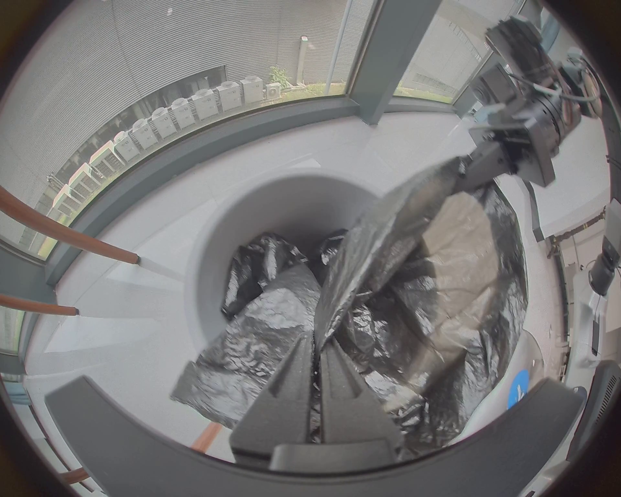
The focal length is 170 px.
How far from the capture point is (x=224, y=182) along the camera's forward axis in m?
0.401

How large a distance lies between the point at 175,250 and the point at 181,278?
70 millimetres

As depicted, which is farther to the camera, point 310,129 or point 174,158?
point 310,129

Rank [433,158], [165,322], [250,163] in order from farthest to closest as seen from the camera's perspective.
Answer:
[433,158] → [250,163] → [165,322]

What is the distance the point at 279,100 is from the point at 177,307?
2.177 feet

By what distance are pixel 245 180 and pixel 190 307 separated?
39.5cm

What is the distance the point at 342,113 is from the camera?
53.9 centimetres

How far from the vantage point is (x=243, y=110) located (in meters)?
0.408

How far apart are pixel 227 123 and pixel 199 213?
293 mm

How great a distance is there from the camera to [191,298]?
0.352ft

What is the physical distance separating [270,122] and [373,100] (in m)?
0.408

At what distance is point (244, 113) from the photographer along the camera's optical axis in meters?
0.416

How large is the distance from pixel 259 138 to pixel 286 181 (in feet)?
1.451

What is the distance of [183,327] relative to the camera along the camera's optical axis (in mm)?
288

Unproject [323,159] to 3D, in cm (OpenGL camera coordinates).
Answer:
(4.0, 27.4, -47.7)

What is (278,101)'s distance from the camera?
1.451ft

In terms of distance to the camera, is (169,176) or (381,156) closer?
(169,176)

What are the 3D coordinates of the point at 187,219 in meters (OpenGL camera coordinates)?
(-0.302, 0.071, -0.356)

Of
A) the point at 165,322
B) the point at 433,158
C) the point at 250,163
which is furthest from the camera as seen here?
the point at 433,158

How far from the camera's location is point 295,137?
0.488m

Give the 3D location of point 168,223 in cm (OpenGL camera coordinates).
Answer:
(-35.6, 6.4, -34.4)

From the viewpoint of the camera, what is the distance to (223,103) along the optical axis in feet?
1.141

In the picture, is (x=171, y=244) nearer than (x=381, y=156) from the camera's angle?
Yes
